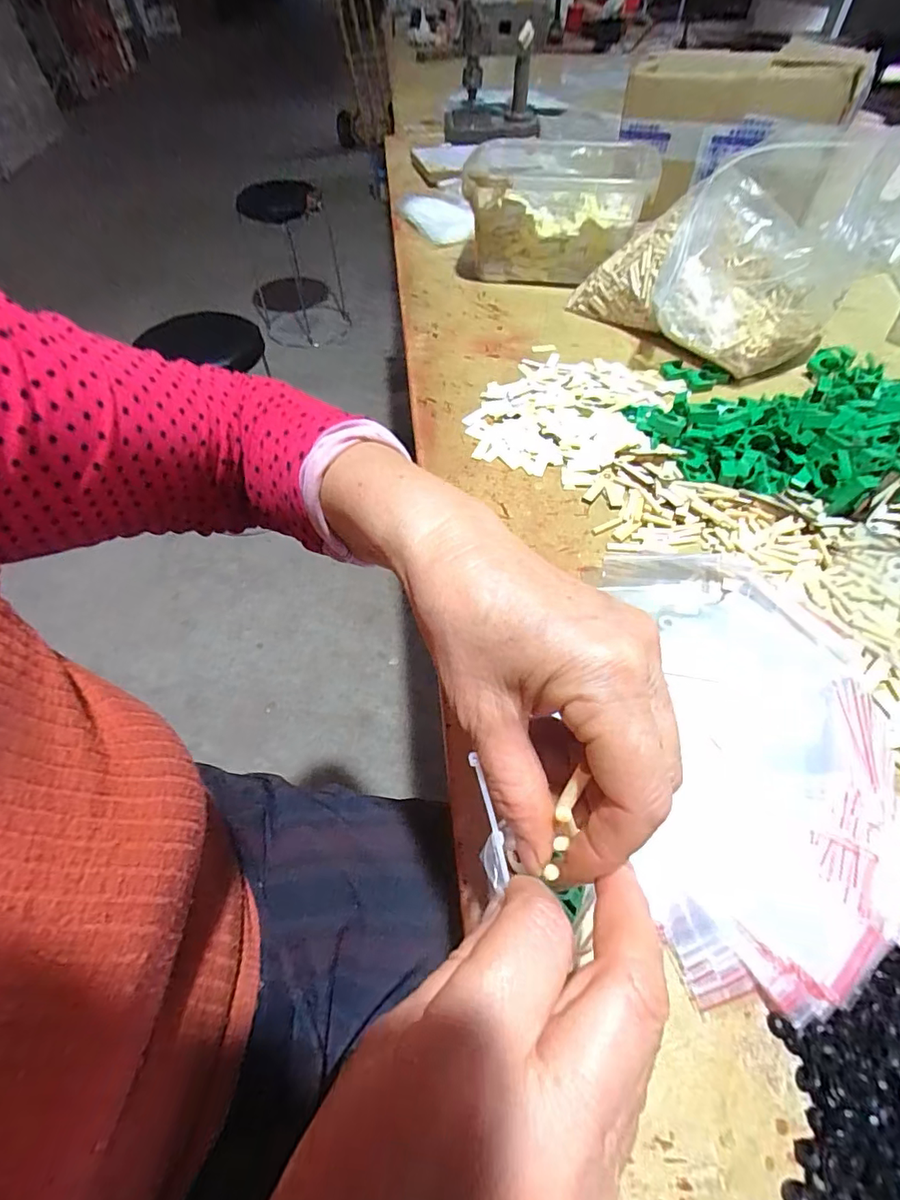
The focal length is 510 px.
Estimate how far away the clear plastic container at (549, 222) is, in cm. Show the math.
Edges: (461, 189), (656, 189)
Actual span: about 26.0 cm
Span in pixels = 656 - 461 = 195 px
Distance from the camera = focal length * actual span / span in pixels = 510 * 26.0 / 195 = 68.0 cm
